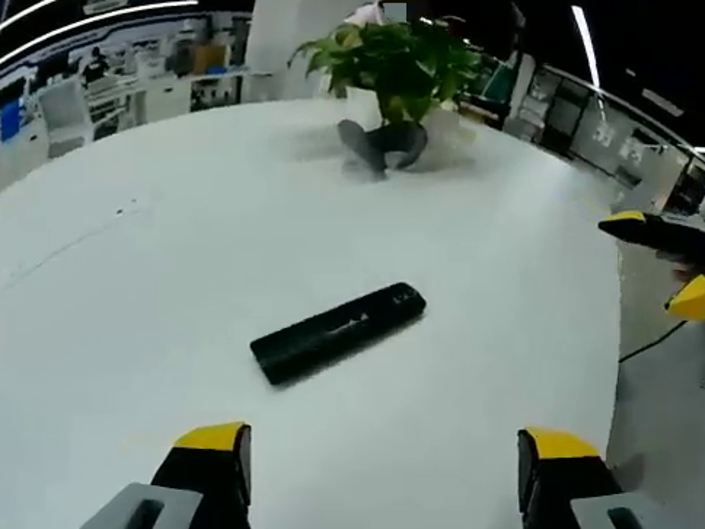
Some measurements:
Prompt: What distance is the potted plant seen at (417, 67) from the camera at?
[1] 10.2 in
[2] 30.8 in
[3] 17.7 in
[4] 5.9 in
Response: [3] 17.7 in

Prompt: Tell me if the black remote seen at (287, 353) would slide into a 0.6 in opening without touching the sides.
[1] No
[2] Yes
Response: [1] No

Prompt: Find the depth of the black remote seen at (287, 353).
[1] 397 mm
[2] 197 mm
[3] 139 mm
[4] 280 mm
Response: [2] 197 mm

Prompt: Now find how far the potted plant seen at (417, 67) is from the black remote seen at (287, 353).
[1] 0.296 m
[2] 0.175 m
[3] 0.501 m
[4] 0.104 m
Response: [3] 0.501 m

